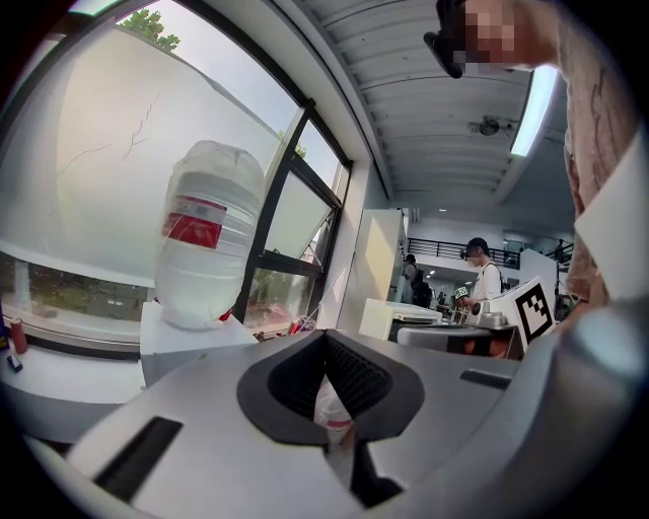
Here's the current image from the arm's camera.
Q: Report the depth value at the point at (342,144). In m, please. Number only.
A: 1.62
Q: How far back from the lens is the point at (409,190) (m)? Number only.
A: 2.61
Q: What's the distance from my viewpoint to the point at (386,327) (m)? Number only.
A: 0.68
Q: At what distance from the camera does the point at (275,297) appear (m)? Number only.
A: 1.44
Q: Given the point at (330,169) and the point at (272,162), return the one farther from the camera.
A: point at (330,169)
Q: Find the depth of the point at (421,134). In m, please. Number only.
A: 1.40
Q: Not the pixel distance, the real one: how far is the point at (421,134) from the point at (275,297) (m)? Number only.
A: 2.55
